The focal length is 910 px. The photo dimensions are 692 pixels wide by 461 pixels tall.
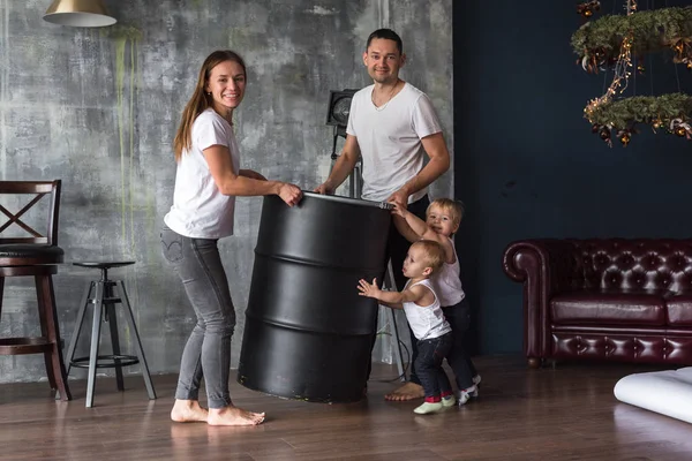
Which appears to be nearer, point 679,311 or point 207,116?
point 207,116

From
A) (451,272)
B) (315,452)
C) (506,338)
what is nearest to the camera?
(315,452)

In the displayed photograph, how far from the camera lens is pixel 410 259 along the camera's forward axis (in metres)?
3.83

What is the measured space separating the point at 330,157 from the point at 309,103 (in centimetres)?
33

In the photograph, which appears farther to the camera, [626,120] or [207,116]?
[626,120]

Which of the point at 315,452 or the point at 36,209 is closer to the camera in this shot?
the point at 315,452

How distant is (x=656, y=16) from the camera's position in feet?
14.6

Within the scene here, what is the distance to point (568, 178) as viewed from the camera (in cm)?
597

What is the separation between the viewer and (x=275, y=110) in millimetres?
5195

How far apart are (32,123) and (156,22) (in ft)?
2.79

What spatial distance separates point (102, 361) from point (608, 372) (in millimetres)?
2687

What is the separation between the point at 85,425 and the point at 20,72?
2.04 meters

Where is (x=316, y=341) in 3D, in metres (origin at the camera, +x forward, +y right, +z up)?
(3.56, -0.11, -0.43)

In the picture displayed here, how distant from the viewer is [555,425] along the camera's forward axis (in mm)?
3572

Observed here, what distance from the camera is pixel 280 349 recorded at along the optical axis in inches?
141

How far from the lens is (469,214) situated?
5.74 meters

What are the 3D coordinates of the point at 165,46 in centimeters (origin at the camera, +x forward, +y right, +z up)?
(496, -98, 100)

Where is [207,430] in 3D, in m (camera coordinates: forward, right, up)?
(3.53, -0.54, -0.77)

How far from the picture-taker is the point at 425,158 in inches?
219

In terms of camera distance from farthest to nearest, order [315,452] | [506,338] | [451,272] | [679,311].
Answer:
[506,338] > [679,311] > [451,272] > [315,452]

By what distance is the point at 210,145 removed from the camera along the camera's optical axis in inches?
135

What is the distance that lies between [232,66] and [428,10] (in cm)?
221

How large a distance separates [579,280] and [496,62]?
4.89 feet
